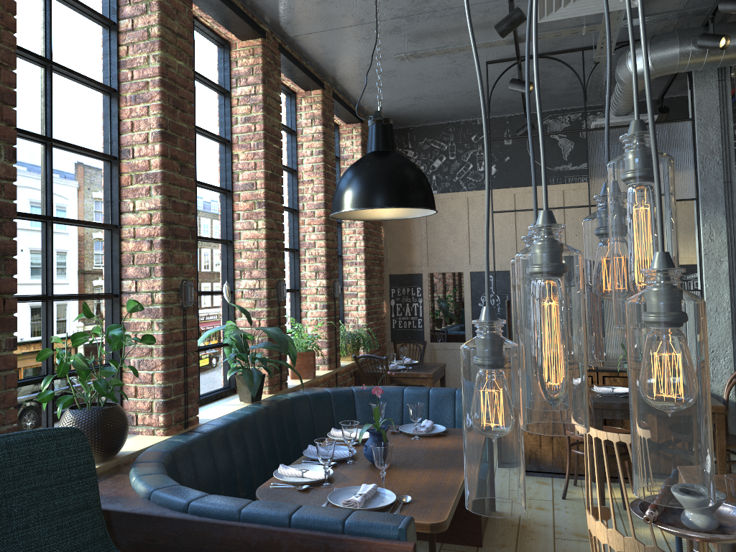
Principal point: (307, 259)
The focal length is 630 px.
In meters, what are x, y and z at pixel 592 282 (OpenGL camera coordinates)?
(0.41, -0.03, -0.91)

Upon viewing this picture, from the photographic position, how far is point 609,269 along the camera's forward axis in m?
0.89

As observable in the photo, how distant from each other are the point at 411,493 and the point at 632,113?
14.4 feet

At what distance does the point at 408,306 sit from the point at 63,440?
547 cm

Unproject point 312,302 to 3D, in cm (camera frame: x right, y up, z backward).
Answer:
(4, -36, -537)

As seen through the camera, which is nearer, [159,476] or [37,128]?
[159,476]

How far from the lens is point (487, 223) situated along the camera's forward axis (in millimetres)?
853

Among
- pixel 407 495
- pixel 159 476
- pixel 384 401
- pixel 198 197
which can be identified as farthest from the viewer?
pixel 384 401

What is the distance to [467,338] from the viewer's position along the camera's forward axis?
22.5 ft

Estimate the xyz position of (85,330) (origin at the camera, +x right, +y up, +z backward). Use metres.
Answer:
(-1.03, -0.33, -2.95)

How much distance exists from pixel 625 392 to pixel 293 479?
8.99 feet

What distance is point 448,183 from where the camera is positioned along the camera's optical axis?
7.01m

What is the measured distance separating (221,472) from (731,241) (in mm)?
3881

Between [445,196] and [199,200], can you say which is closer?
[199,200]

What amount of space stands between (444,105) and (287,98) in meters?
1.83

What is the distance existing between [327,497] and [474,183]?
5.01 metres

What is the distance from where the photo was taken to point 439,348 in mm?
6960

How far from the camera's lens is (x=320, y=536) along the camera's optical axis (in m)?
1.85

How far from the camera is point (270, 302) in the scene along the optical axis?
422 cm

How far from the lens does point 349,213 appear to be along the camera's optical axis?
3.34 m

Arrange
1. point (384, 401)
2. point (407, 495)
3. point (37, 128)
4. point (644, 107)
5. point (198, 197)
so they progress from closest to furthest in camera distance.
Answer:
point (407, 495)
point (37, 128)
point (198, 197)
point (384, 401)
point (644, 107)

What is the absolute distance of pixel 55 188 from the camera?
2.80 metres

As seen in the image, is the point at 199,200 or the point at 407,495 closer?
the point at 407,495
